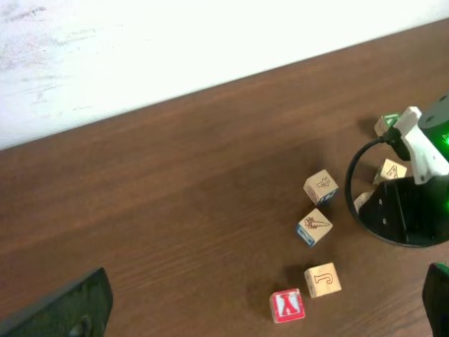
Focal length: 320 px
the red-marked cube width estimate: 3.3 centimeters
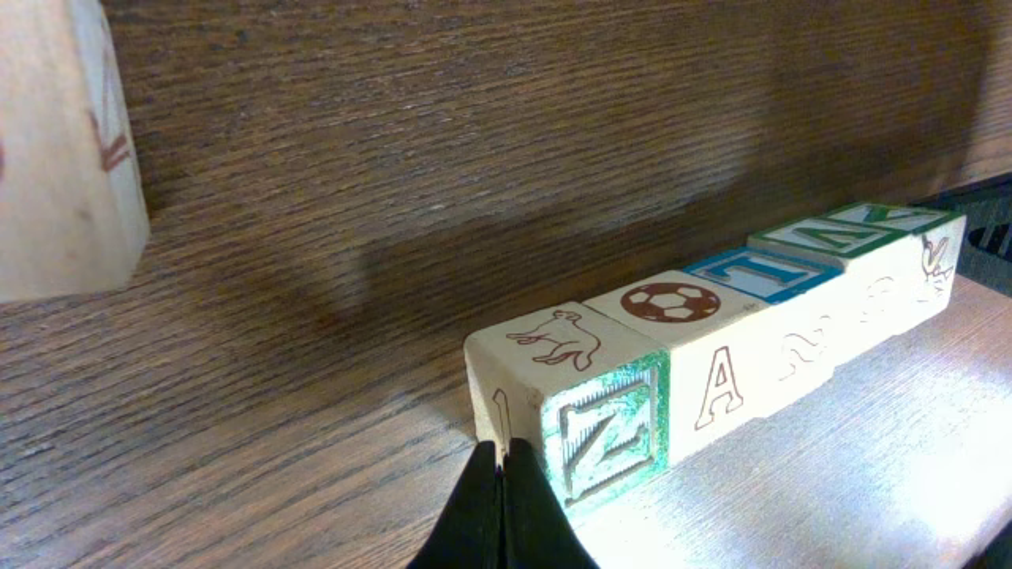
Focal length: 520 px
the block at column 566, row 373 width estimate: 4.1 centimeters
